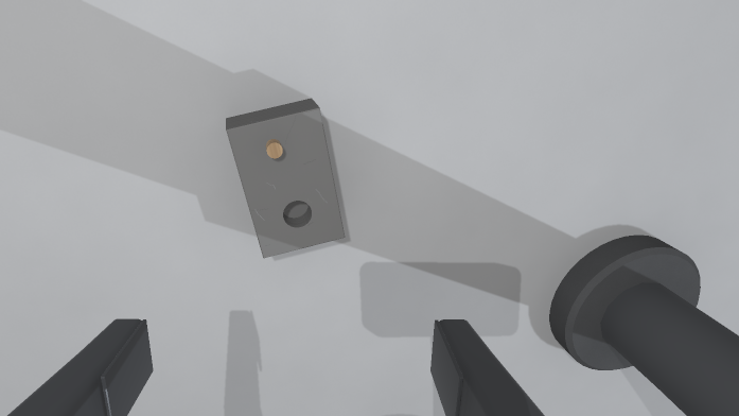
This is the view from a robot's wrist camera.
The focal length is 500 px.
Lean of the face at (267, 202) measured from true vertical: 90°
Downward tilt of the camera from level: 64°
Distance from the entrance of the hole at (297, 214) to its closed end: 0.5 inches
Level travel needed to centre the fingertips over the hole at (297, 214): 0.6 inches
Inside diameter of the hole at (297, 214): 0.5 inches
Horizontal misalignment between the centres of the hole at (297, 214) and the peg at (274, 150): 1.3 inches
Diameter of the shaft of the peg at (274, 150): 0.3 inches
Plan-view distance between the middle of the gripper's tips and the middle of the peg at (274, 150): 1.2 inches
